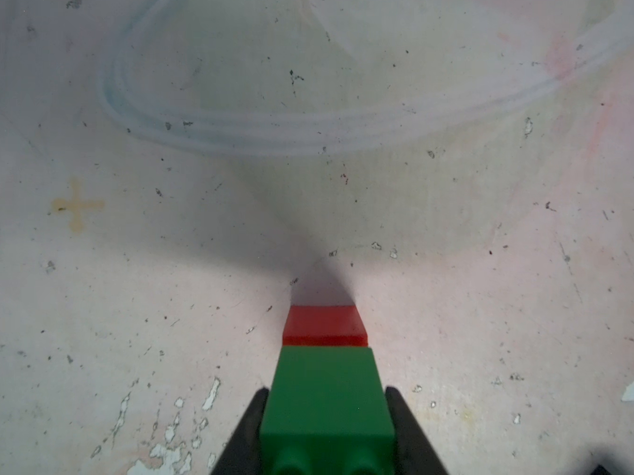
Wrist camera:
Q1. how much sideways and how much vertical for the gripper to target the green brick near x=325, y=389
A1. Left by 0 millimetres, then up by 13 millimetres

